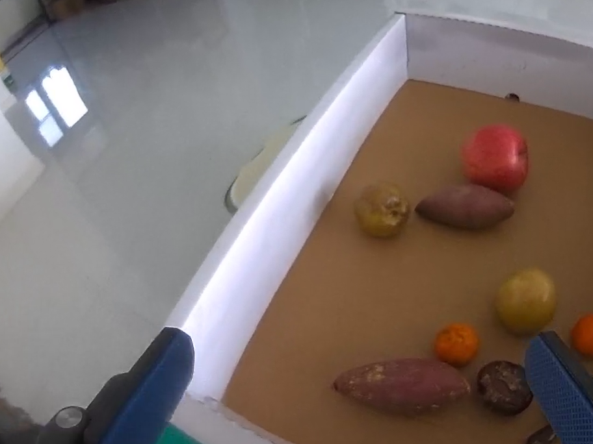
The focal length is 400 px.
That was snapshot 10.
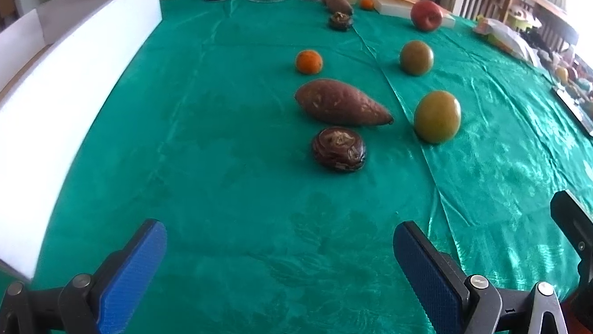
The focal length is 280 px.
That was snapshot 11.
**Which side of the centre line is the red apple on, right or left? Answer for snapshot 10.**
Right

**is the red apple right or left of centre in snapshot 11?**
Right

